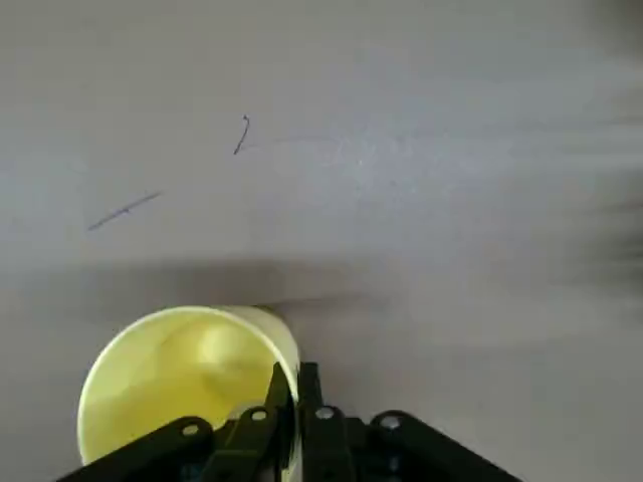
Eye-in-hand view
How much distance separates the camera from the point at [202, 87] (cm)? Close to 20.2 cm.
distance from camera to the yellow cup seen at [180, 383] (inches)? 7.0 in from the camera.
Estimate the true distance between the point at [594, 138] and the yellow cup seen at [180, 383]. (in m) That's roughly 0.242 m.
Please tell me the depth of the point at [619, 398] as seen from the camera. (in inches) Close to 8.3 in.
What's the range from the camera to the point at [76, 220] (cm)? Approximately 20.6 cm.
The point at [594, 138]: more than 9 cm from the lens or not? yes
